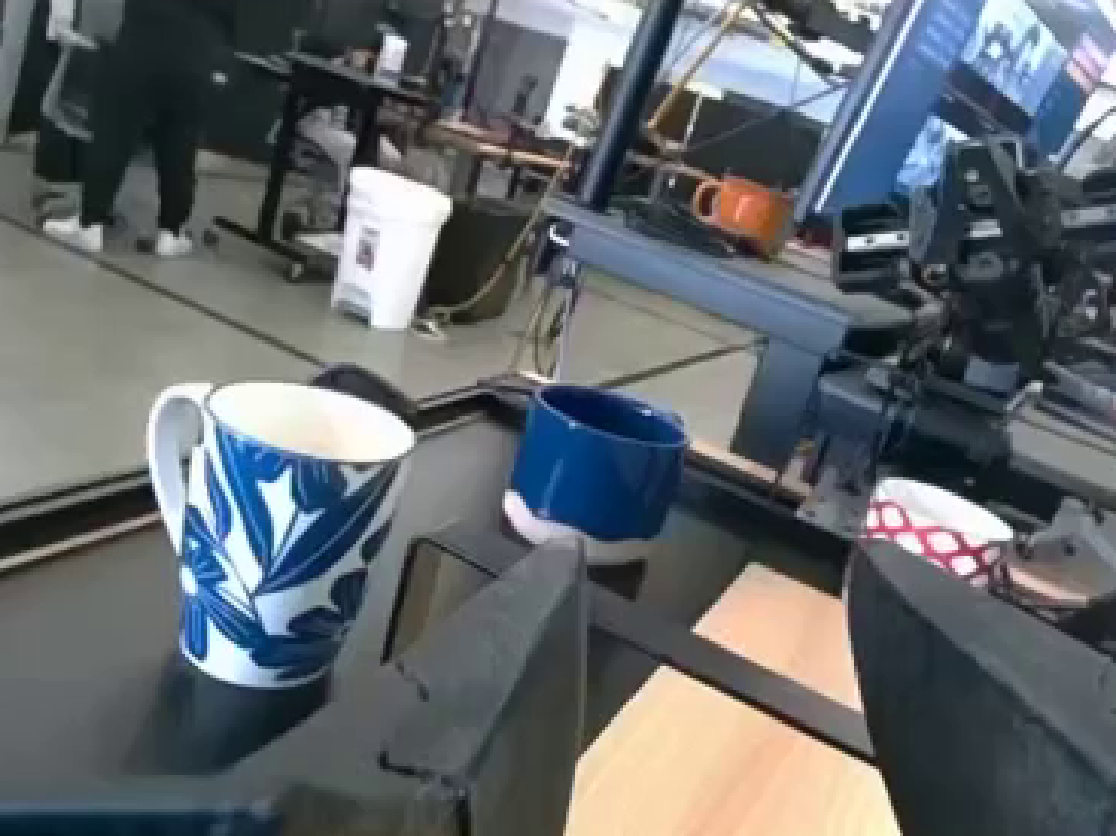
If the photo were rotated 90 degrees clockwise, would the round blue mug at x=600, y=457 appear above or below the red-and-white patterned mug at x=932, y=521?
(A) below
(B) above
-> B
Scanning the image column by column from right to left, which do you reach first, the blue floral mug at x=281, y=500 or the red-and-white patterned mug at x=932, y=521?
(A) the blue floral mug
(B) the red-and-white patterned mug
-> B
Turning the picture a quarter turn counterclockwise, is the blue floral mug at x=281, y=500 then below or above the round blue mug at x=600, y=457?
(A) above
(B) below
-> B
